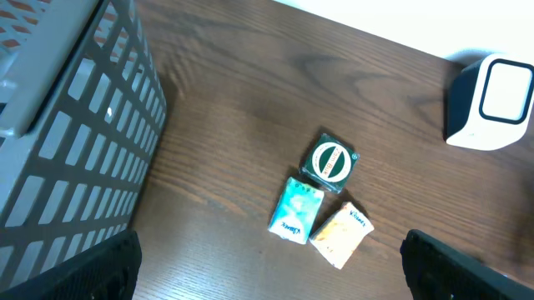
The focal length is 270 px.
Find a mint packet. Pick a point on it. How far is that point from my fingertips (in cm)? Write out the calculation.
Where the fingertips would meet: at (266, 245), depth ≈ 9.5 cm
Mint packet: at (301, 198), depth ≈ 35.5 cm
Ahead = object depth - fingertip depth = 35.5 - 9.5 = 26.0 cm
Right of the fingertips ≈ 4.3 cm
Down from the fingertips ≈ 3.0 cm
Distance = √(ahead² + right² + down²) = √(26.0² + 4.3² + 3.0²) = 26.5 cm
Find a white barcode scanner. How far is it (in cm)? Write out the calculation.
Pixel: (490, 91)
Opposite edges: (485, 149), (494, 54)
Span in pixels = √((494 - 485)² + (149 - 54)²) = 95 px
Actual span ≈ 14.2 cm
Distance = focal length × actual span / span in pixels = 270 × 14.2 / 95 = 40.4 cm
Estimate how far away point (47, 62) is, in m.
0.115
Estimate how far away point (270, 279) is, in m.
0.359
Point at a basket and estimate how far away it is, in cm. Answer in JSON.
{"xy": [84, 103], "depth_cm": 16.5}
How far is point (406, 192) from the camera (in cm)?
40.7
